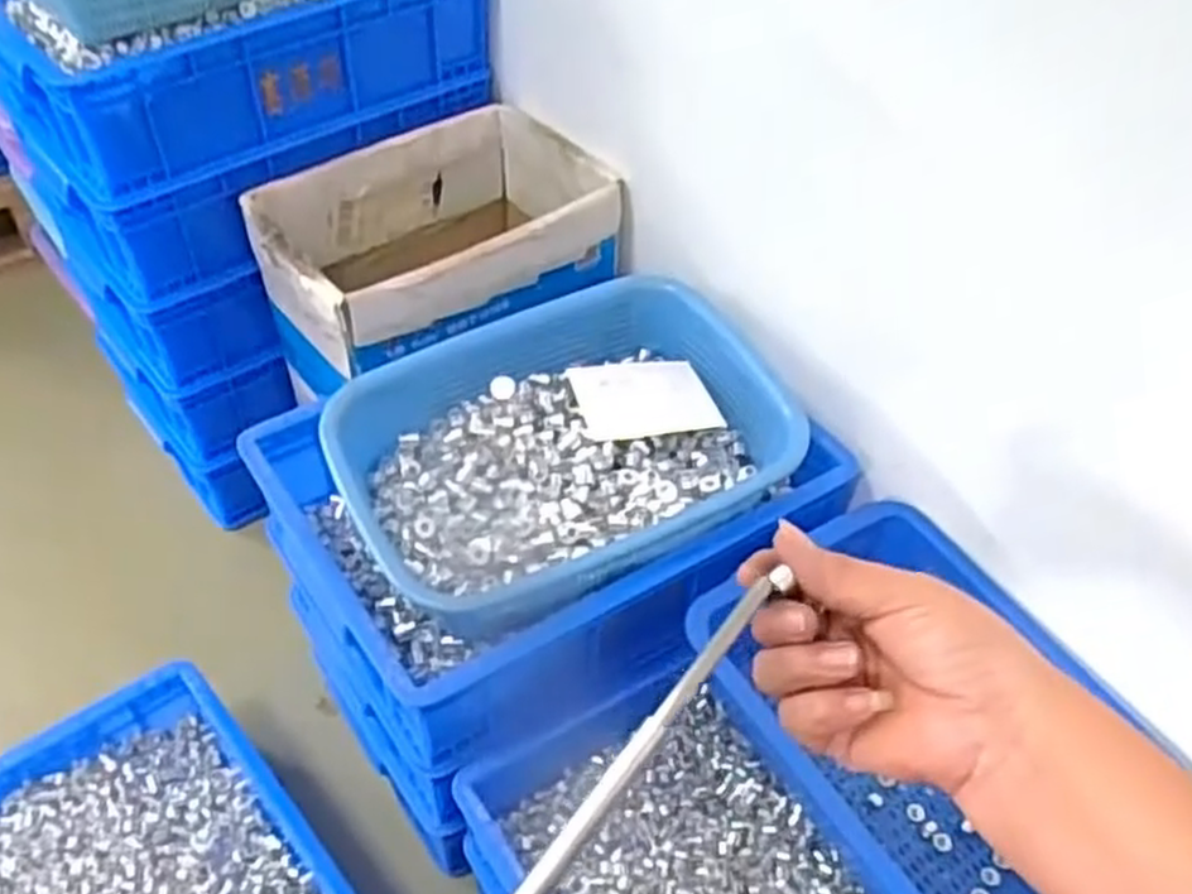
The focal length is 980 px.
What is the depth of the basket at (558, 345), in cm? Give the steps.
Edge pixels: (364, 545), (750, 345)
Physical size ≈ 34.7 cm
Size in pixels = √((750 − 364)² + (545 − 345)²) = 435 px
Distance from the camera = focal length × physical size / size in pixels = 980 × 34.7 / 435 = 78.2 cm
